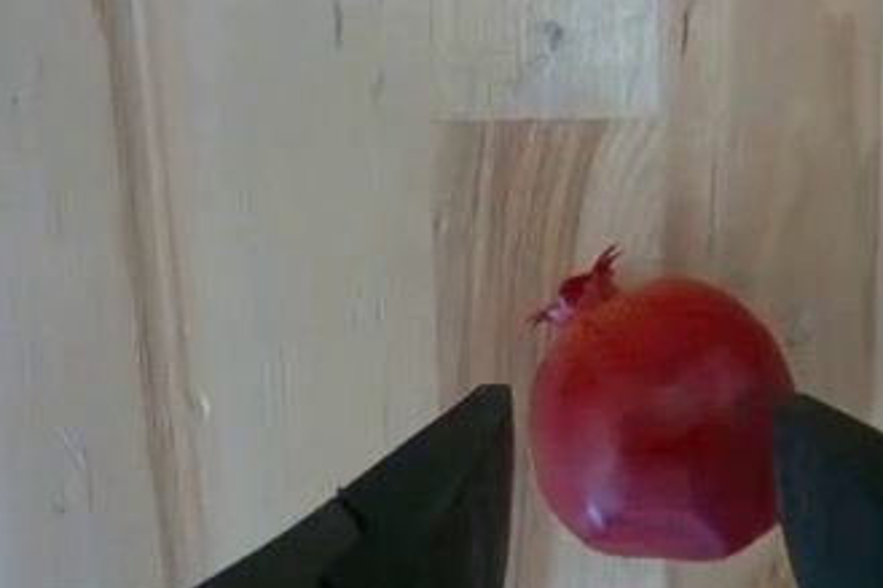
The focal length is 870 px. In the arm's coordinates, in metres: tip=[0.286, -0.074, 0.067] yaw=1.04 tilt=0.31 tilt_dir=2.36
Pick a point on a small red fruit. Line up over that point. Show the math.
Small red fruit: pixel (658, 420)
Going straight down, the gripper lands at: (622, 394)
Offset right in the image ≈ 0.005 m
Offset up in the image ≈ -0.004 m
Image right, in the arm's axes = (cos(yaw), sin(yaw)) = (cos(1.04), sin(1.04)) = (0.506, 0.862)
Image up, in the arm's axes = (-sin(yaw), cos(yaw)) = (-0.862, 0.506)
Move = offset right · image right + offset up · image up = 0.005 · (0.506, 0.862) + (-0.004) · (-0.862, 0.506) = (0.006, 0.002) m
Goal = tip + move = (0.286, -0.074) + (0.006, 0.002) = (0.292, -0.072) m
Distance to move = √(0.006² + 0.002²) = 0.006 m
Lined up before moving (within 0.02 m)? 0.006 < 0.02, so yes
